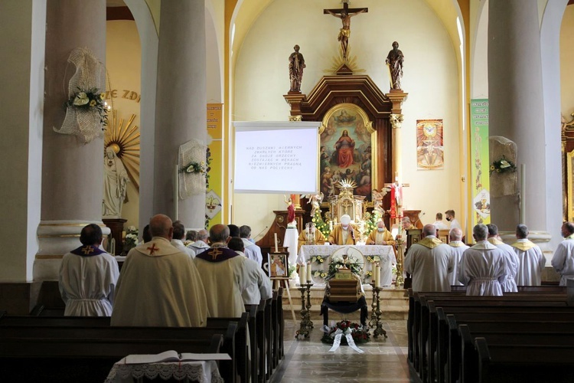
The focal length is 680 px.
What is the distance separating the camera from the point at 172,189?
10.2 meters

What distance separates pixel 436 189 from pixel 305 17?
6195 mm

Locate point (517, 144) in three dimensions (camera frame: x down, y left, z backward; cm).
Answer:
(-66, -323, -949)

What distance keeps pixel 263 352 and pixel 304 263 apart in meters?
7.80

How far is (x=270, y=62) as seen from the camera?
767 inches

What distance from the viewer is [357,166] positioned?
18844 mm

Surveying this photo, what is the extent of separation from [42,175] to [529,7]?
22.9ft

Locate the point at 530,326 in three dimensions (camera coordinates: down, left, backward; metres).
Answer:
(0.98, -1.78, -4.95)

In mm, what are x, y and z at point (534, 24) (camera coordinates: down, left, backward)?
(-2380, -3523, -9656)

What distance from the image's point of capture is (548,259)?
31.2 feet

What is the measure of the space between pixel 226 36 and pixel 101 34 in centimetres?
966

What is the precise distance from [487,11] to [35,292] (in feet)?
40.9

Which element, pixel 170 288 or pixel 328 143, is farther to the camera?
pixel 328 143

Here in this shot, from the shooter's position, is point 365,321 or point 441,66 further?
point 441,66

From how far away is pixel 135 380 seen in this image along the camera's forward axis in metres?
3.67

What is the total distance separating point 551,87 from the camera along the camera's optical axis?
443 inches

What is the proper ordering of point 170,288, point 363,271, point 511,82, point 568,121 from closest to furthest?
point 170,288 < point 511,82 < point 363,271 < point 568,121

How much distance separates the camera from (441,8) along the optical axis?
18.8m

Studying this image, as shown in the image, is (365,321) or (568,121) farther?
(568,121)

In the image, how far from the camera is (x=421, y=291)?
845 centimetres

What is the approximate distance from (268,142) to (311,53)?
18.5ft

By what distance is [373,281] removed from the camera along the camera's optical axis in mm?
10211

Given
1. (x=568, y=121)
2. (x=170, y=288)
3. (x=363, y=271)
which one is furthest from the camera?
(x=568, y=121)
